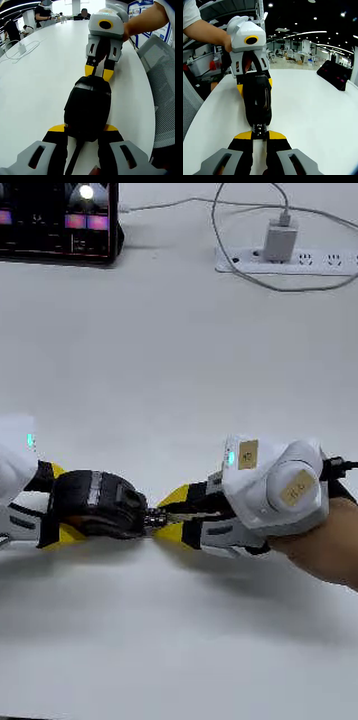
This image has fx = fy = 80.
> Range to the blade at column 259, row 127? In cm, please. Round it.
~12 cm
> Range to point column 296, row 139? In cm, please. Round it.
~11 cm
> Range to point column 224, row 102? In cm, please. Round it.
~18 cm
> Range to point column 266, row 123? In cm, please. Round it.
~12 cm
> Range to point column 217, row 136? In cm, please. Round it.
~10 cm
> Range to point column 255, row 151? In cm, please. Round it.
~9 cm
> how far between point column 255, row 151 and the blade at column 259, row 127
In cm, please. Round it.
~4 cm
